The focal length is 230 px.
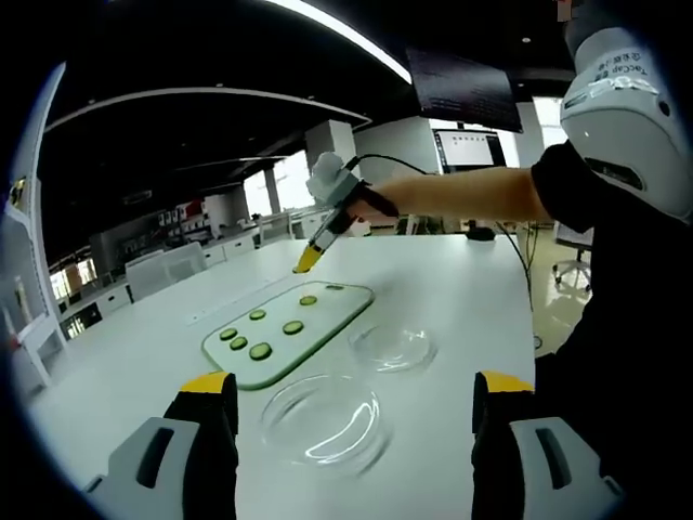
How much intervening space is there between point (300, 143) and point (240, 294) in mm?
5524

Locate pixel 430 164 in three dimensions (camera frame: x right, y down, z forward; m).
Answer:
(1.580, -2.073, 4.246)

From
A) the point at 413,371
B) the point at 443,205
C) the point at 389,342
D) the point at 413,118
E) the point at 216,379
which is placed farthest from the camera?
the point at 413,118

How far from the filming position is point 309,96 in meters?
2.933

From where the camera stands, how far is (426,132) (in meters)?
4.053

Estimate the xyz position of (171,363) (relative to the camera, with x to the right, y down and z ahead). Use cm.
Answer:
(-30.7, 16.7, 26.7)

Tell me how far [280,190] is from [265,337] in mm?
6018

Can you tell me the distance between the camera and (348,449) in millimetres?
142

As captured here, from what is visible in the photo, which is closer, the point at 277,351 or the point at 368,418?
the point at 368,418

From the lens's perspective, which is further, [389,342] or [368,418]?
[389,342]

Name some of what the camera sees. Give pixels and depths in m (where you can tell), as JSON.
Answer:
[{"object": "white desk", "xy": [455, 271], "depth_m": 0.451}, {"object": "pale cutting board", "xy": [290, 330], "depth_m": 0.319}, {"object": "clear petri dish", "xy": [325, 420]}, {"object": "lid", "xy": [392, 348], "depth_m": 0.265}]

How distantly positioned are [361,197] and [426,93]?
0.646 meters

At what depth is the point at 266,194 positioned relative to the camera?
5.735 meters

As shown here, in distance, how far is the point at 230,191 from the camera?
561.1 centimetres

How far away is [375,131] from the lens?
4674mm

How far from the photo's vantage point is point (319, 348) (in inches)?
11.54

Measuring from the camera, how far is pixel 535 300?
1.510 metres

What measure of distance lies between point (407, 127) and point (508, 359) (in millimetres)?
5163
